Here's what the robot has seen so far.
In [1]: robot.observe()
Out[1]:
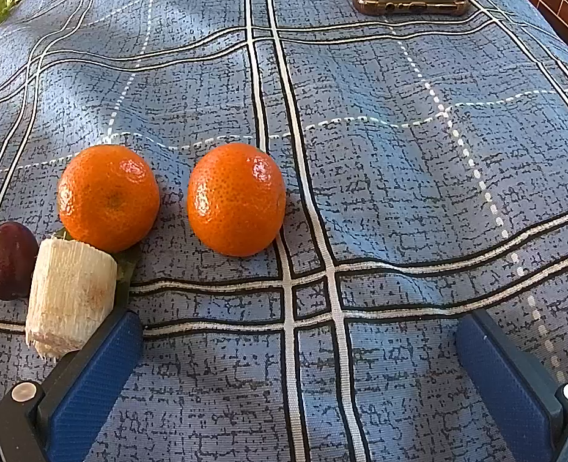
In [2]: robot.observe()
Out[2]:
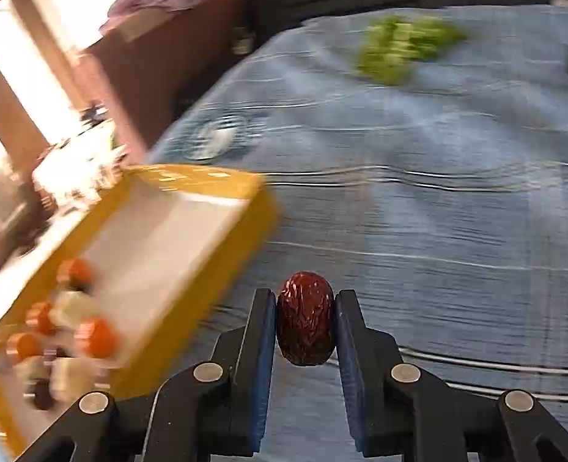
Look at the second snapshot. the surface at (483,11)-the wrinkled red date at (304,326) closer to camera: the wrinkled red date at (304,326)
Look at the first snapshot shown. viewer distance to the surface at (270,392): 97 millimeters
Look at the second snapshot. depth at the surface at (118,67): 1229 millimeters
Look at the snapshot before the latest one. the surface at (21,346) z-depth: 112 millimeters
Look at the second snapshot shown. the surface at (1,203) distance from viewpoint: 2468 millimeters
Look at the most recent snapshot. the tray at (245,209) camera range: 299 millimeters
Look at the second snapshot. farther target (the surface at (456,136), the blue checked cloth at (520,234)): the surface at (456,136)
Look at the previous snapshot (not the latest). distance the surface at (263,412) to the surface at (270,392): 6 millimeters
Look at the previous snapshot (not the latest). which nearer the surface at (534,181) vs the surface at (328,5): the surface at (534,181)
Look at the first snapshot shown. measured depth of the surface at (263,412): 94 millimeters
